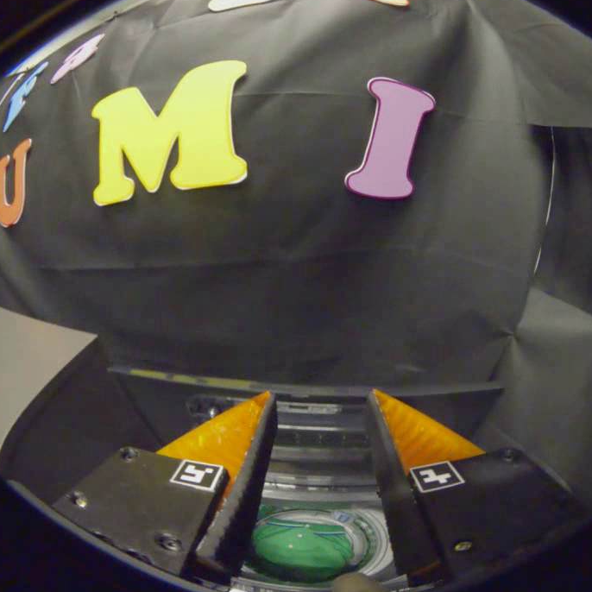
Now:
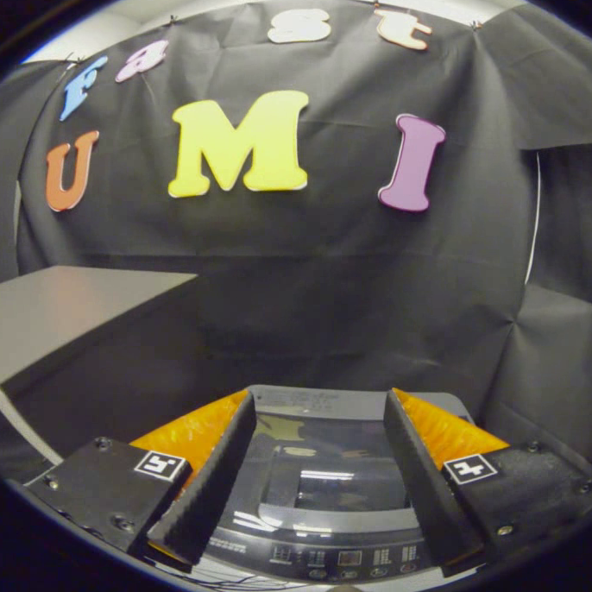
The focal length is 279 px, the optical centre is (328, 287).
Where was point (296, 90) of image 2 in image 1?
[232, 59]
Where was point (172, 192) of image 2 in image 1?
[97, 200]
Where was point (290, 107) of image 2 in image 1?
[222, 80]
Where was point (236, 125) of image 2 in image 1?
[158, 111]
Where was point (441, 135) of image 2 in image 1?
[429, 103]
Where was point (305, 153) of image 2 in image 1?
[244, 135]
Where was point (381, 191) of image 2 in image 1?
[348, 175]
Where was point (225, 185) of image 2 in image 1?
[151, 186]
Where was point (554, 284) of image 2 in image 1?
[562, 292]
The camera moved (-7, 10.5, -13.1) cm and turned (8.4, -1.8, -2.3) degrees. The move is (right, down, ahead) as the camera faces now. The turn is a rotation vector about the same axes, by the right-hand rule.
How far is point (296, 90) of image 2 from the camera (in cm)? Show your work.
Same point in image 1: (232, 59)
Lens distortion: too large to triangulate
Estimated depth ≈ 52.3 cm
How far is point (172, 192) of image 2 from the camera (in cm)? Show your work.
Same point in image 1: (97, 200)
Lens distortion: too large to triangulate
Estimated depth ≈ 59.1 cm
